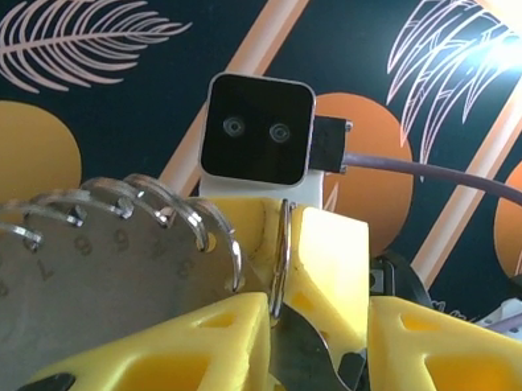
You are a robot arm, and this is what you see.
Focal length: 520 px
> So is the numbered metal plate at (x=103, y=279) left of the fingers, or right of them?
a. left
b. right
a.
